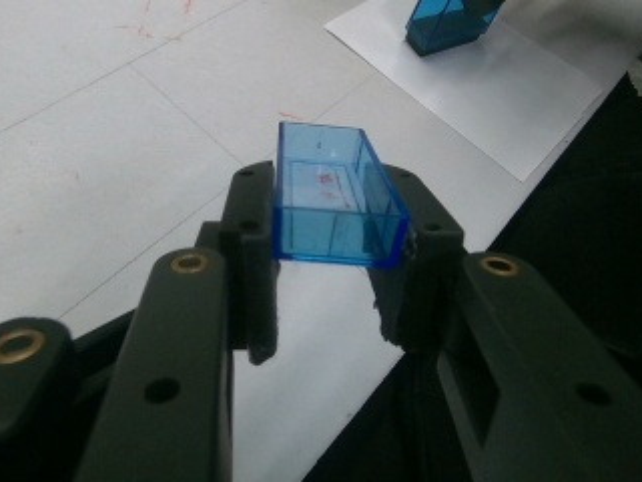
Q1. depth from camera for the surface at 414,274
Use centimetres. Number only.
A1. 9.0

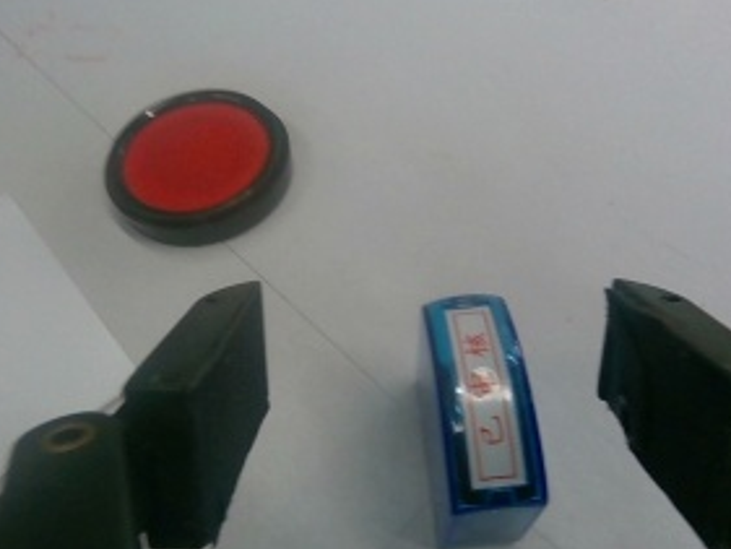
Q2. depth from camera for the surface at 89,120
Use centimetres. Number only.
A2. 24.6

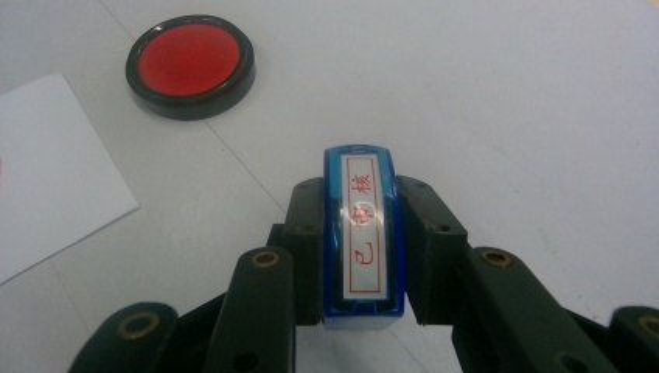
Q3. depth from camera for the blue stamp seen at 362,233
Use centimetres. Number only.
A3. 8.4

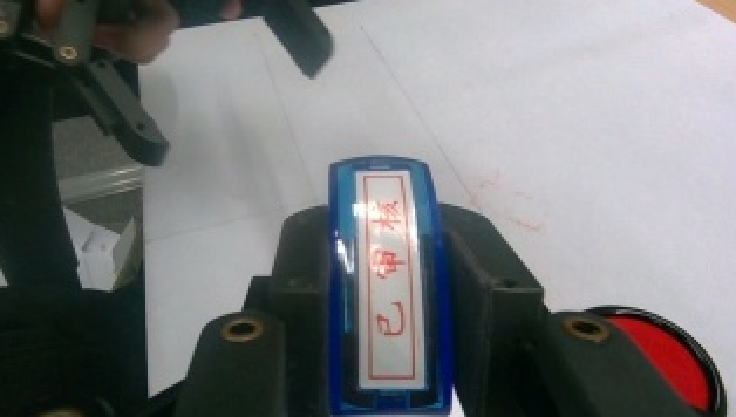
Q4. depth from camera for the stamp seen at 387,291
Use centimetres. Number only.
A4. 8.5

